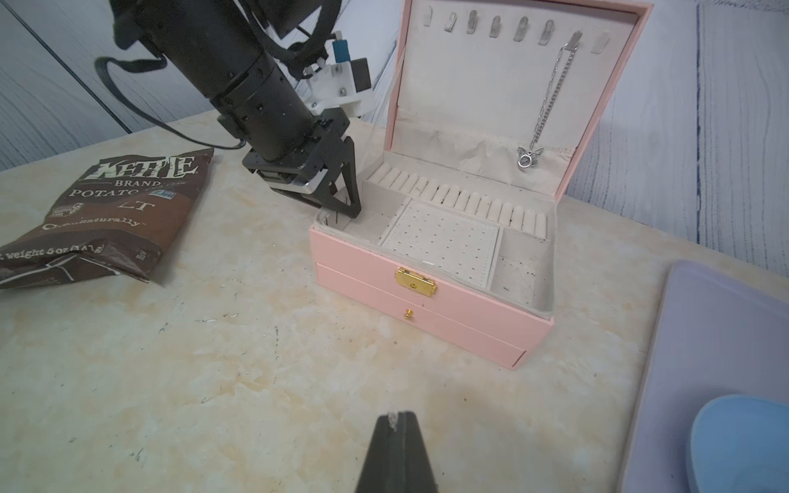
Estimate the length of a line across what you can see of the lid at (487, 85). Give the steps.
Physical size ~ 23.7 cm
Edges: (396, 72), (607, 102)
Apparent size = sqrt((607 - 396)**2 + (102 - 72)**2) = 213 px
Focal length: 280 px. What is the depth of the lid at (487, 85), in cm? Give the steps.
Depth = focal length * physical size / apparent size = 280 * 23.7 / 213 = 31.2 cm
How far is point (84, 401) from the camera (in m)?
0.22
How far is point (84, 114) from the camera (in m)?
0.49
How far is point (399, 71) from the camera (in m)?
0.35
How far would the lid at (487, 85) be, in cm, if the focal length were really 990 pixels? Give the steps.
Depth = focal length * physical size / apparent size = 990 * 23.7 / 213 = 110.2 cm
